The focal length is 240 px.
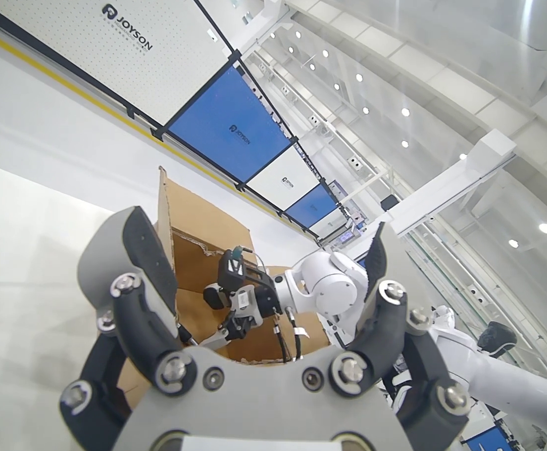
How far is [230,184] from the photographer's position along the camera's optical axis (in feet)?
10.702

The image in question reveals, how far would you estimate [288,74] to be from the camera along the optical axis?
8.882 meters

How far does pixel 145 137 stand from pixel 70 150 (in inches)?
35.50

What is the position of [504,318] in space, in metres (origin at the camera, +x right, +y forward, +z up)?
(6.842, 6.823, -2.776)

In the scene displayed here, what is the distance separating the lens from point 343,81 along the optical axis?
337.22 inches

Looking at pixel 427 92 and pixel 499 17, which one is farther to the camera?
pixel 427 92

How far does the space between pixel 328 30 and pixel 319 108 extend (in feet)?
9.388

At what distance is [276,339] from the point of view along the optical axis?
0.518 m

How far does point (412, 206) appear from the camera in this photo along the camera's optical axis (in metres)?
6.436

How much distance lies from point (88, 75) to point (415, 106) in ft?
28.277

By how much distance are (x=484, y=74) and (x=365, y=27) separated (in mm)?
3988

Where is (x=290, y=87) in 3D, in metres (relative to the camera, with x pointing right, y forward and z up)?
(0.638, 8.534, 5.153)

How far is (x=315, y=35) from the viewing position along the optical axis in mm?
8642

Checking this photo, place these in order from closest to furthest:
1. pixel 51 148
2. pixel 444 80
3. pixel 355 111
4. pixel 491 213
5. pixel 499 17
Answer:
pixel 51 148 < pixel 499 17 < pixel 444 80 < pixel 491 213 < pixel 355 111

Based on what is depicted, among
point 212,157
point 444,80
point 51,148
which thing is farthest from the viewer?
point 444,80

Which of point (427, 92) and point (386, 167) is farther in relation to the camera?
point (386, 167)

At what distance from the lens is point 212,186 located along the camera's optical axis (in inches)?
106.66

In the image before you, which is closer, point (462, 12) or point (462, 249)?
point (462, 12)

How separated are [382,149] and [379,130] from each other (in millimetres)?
712

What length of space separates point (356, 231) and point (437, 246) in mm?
3642

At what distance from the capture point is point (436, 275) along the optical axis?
8086 mm

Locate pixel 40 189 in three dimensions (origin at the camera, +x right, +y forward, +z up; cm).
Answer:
(-44.2, 40.9, 6.7)

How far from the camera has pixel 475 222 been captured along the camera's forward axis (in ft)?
25.082
